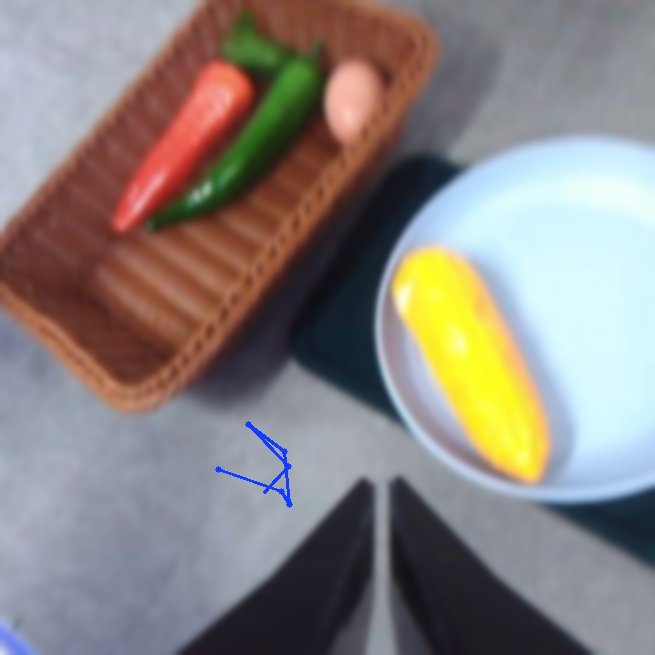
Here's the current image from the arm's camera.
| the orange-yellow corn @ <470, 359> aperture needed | 4.6 cm |
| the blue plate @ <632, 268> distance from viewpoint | 36.6 cm |
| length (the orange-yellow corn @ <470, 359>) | 13.7 cm |
